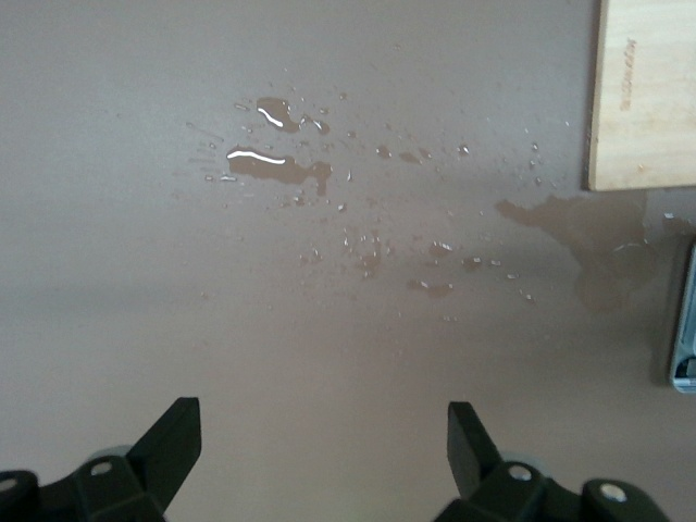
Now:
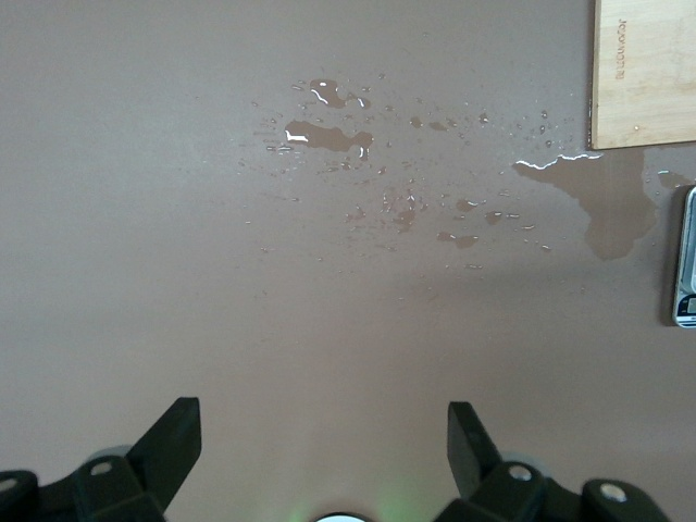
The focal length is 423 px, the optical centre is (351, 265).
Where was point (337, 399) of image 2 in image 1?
[290, 460]
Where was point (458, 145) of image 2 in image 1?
[433, 180]
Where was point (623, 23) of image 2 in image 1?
[632, 43]
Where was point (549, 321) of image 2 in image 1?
[531, 379]
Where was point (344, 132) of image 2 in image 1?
[297, 161]
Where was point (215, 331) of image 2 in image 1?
[149, 384]
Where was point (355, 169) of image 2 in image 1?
[310, 205]
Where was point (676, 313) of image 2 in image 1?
[674, 375]
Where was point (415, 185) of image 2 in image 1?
[382, 225]
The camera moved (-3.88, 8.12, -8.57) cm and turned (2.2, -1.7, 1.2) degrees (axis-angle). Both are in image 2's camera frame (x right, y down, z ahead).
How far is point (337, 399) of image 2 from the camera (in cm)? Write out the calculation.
In image 1: (290, 460)
Lens distortion: small
With the camera's turn undone = (290, 460) rotated by (-2.2, 1.7, -1.2) degrees = (306, 480)
Disparity in y = 480 - 399 = 81 px
Pixels from centre = 480 - 265 = 215 px
Depth = (focal length · move down - pixels from centre · move ahead) / disparity = (423 · 8.12 - 215 · (-8.57)) / 81 = (3434.76 - (-1842.55)) / 81 = 5277.31 / 81 = 65.2 cm
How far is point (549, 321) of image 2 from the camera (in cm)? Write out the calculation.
In image 1: (531, 379)
Lens distortion: small
With the camera's turn undone = (531, 379) rotated by (-2.2, 1.7, -1.2) degrees = (551, 394)
Disparity in y = 394 - 321 = 73 px
Pixels from centre = 394 - 265 = 129 px
Depth = (focal length · move down - pixels from centre · move ahead) / disparity = (423 · 8.12 - 129 · (-8.57)) / 73 = (3434.76 - (-1105.53)) / 73 = 4540.29 / 73 = 62.2 cm
